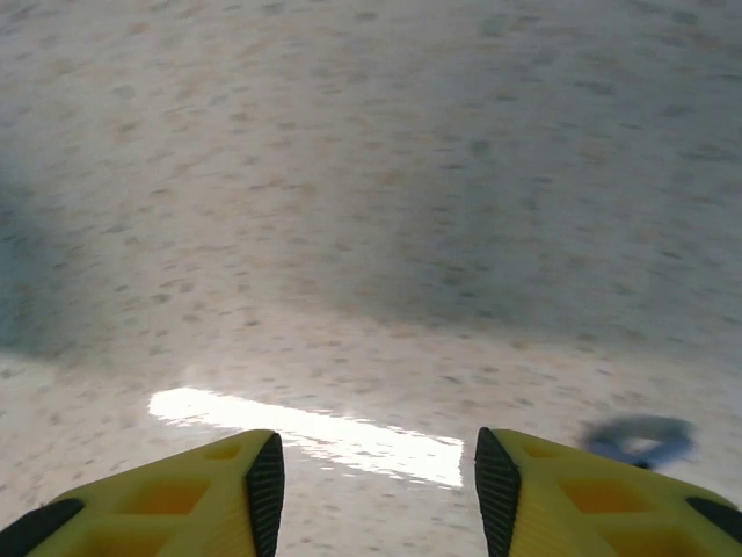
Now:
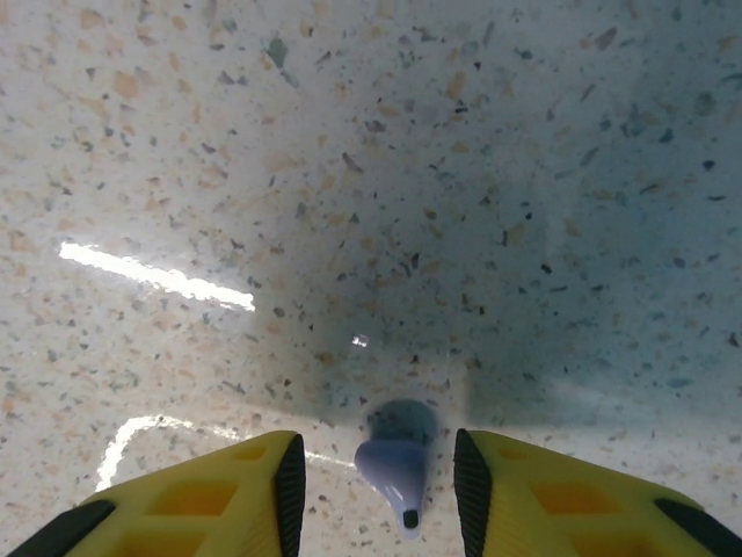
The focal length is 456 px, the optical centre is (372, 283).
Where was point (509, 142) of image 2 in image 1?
[629, 176]
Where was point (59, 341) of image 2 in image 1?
[325, 359]
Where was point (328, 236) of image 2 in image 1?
[518, 253]
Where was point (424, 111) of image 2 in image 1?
[573, 167]
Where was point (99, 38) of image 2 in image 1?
[375, 156]
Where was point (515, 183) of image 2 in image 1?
[638, 201]
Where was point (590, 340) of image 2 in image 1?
[717, 304]
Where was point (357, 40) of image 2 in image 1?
[528, 133]
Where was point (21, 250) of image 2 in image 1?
[309, 293]
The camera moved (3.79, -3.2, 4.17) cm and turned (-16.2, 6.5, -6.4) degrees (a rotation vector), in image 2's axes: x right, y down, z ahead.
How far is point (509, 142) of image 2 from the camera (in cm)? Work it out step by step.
In image 1: (629, 176)
Lens distortion: small
With the camera's turn undone = (629, 176) rotated by (16.2, -6.5, 6.4) degrees = (604, 67)
Shift in x = 604 - 509 = 95 px
Pixels from centre = 604 - 372 = 232 px
Depth = (focal length · move right - pixels from centre · move ahead) / shift = (456 · 3.79 - 232 · 4.17) / 95 = (1728.24 - 967.44) / 95 = 760.8 / 95 = 8.0 cm
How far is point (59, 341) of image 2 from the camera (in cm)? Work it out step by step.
In image 1: (325, 359)
Lens distortion: small
With the camera's turn undone = (325, 359) rotated by (16.2, -6.5, 6.4) degrees = (271, 221)
Shift in x = 271 - 59 = 212 px
Pixels from centre = 271 - 372 = -101 px
Depth = (focal length · move right - pixels from centre · move ahead) / shift = (456 · 3.79 - (-101) · 4.17) / 212 = (1728.24 - (-421.17)) / 212 = 2149.41 / 212 = 10.1 cm
